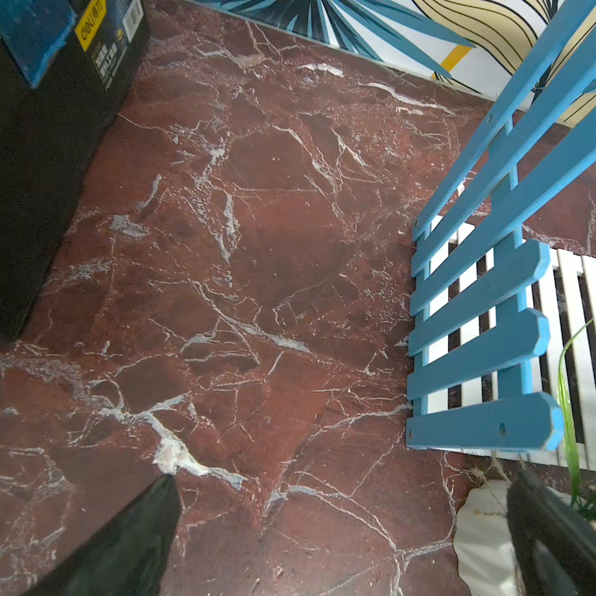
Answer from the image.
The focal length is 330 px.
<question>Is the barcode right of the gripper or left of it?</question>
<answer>For the barcode, it's left.</answer>
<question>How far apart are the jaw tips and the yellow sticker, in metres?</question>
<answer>About 0.353 m straight-line.</answer>
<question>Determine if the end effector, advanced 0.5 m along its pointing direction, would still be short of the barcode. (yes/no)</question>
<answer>no</answer>
